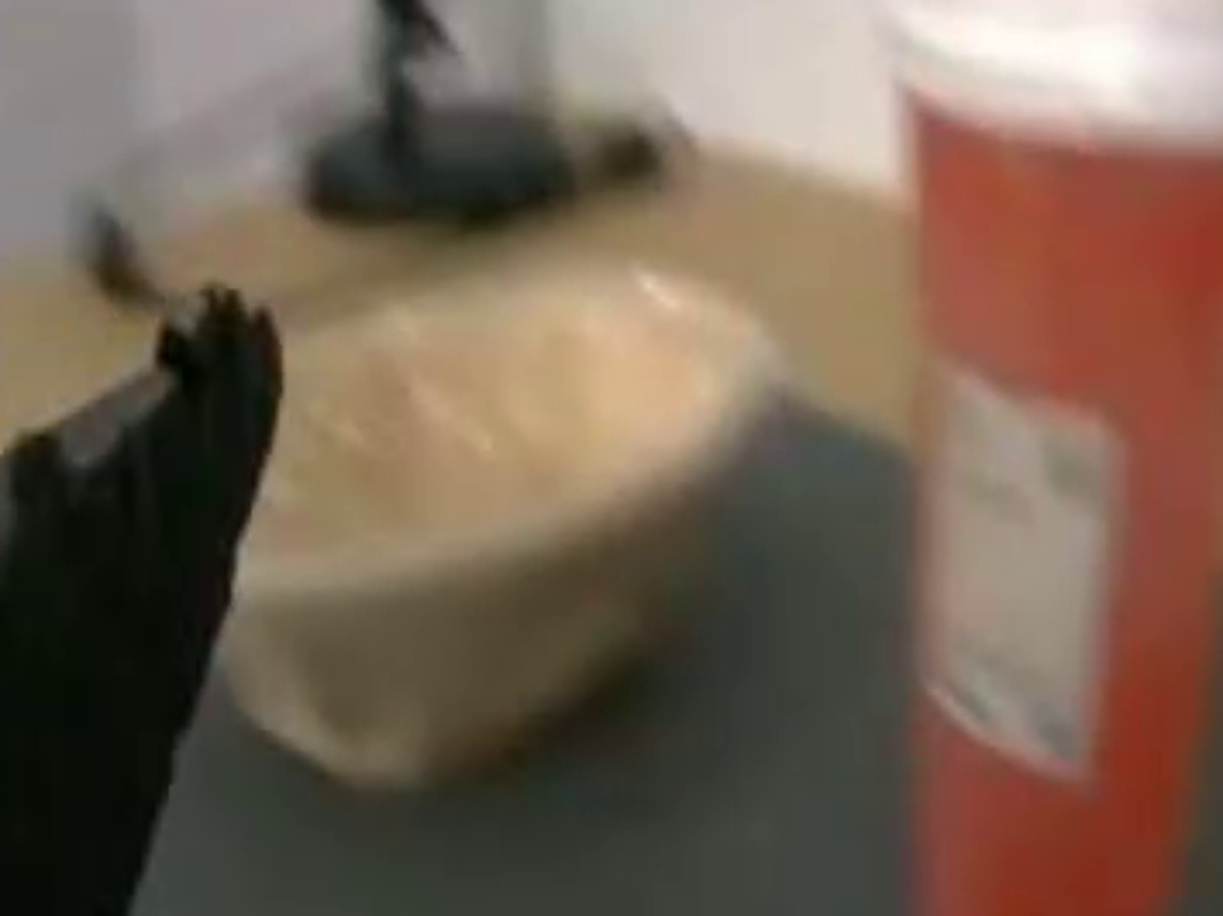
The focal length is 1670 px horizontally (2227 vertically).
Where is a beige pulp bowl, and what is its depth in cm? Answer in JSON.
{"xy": [504, 452], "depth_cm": 55.4}
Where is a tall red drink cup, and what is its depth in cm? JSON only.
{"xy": [1100, 84], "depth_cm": 30.0}
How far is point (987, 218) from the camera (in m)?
0.316
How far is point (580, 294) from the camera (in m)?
0.568
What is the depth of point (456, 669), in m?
0.440
